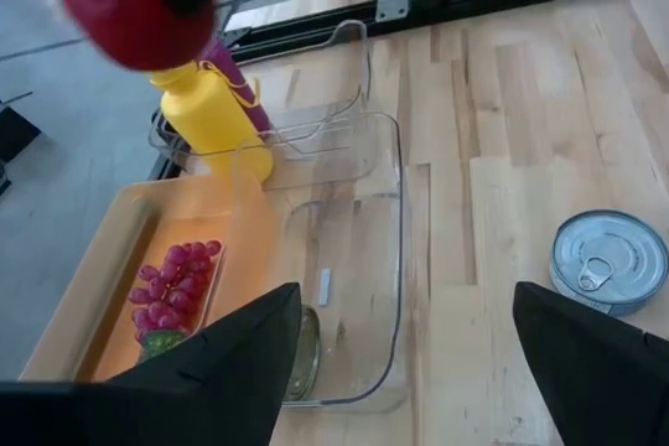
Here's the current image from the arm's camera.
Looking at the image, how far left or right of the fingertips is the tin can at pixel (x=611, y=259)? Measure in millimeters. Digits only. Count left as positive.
-180
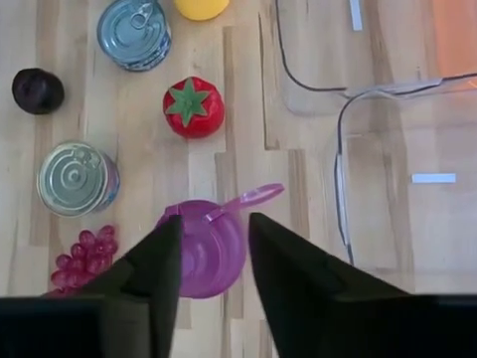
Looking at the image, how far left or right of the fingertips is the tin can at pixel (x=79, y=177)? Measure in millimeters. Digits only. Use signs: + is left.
136
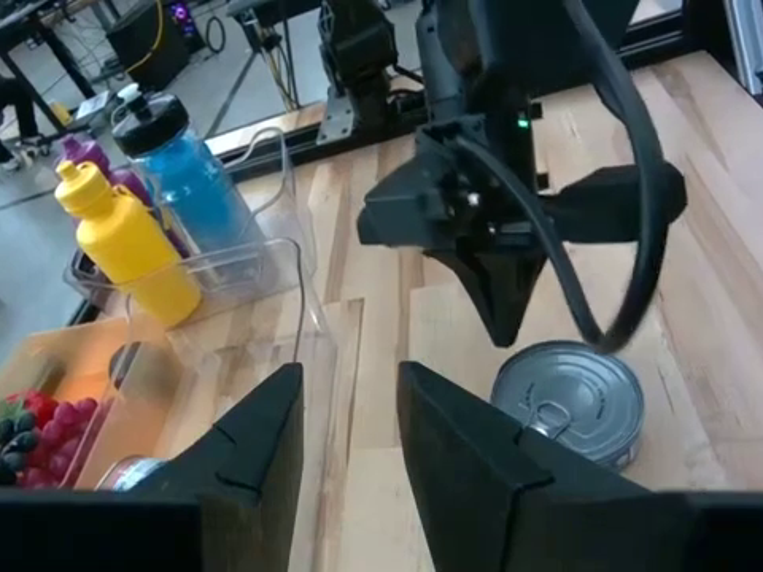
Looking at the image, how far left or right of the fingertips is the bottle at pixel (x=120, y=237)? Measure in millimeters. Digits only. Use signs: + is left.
190
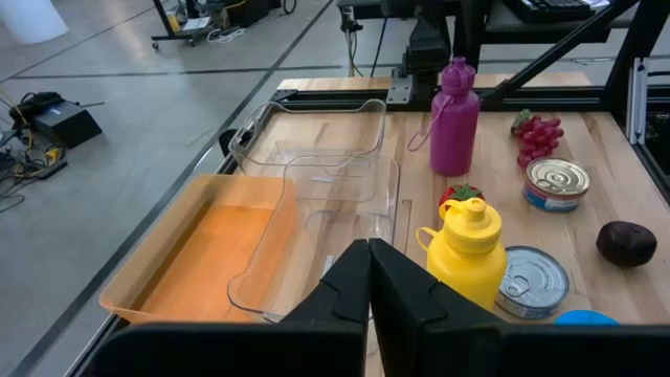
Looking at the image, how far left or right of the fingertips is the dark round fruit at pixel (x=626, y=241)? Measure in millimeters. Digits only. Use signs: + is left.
-334
